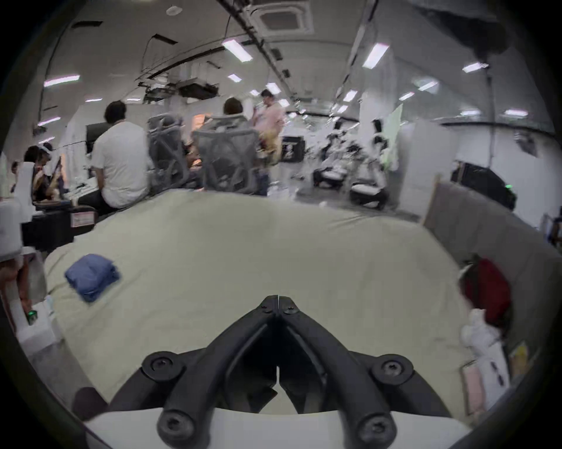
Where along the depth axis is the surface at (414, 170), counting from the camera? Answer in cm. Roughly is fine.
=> 216
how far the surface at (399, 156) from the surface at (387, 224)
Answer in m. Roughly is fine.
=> 2.77
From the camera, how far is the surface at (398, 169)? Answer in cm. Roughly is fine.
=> 260
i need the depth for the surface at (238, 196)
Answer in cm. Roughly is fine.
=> 107
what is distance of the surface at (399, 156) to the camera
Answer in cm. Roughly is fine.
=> 256
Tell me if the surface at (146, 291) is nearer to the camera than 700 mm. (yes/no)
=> yes
